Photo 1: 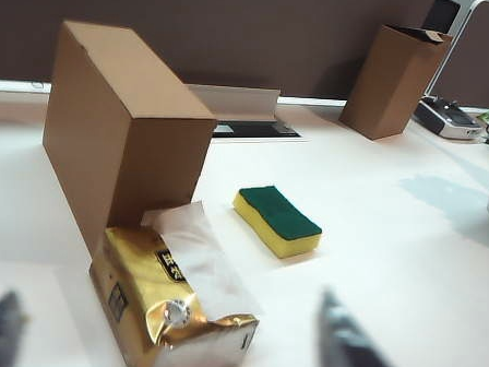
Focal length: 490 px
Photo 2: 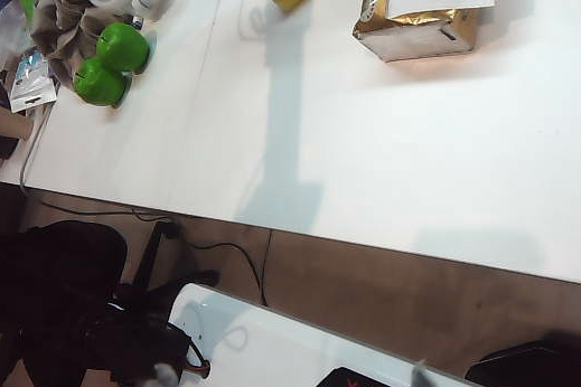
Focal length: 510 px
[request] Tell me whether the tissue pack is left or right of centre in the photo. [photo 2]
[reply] right
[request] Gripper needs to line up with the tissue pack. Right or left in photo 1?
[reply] left
